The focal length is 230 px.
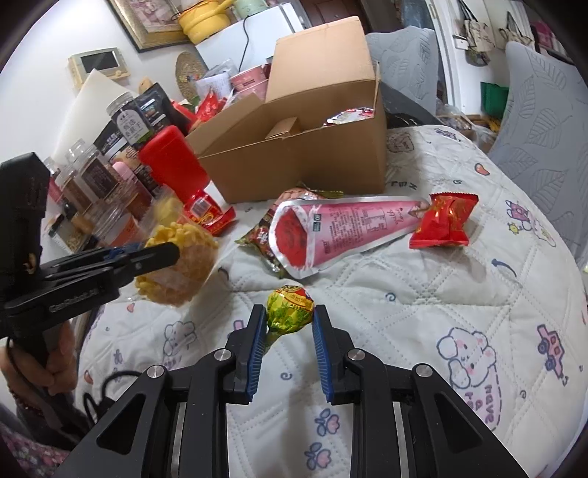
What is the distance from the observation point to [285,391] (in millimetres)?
141

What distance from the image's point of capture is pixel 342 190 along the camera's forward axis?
0.242m

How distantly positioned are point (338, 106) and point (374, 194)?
24.4cm

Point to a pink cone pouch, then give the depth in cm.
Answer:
(341, 228), 19.0 cm

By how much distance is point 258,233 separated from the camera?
228 millimetres

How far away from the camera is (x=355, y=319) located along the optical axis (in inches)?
5.67

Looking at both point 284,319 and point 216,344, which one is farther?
point 216,344

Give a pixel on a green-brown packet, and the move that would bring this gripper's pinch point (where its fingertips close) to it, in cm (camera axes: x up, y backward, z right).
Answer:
(261, 235), offset (5.1, -9.2, -2.9)

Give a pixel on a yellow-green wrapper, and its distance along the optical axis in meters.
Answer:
(290, 303), 0.111 meters

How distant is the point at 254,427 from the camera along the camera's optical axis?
0.127m

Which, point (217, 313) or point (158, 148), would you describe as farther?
point (158, 148)

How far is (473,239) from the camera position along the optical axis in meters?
0.149

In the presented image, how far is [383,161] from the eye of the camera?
0.730 feet

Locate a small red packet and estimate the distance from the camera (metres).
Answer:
[444,221], 0.147 metres

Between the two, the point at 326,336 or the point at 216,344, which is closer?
the point at 326,336

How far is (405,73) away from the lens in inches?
17.82

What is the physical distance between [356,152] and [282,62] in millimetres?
389

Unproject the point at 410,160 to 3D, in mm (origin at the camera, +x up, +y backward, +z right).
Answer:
(116, -243, 155)

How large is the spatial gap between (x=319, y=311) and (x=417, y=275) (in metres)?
0.097

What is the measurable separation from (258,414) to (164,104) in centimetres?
58.5

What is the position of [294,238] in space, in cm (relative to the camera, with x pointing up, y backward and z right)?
(1.1, -20.1, 0.4)
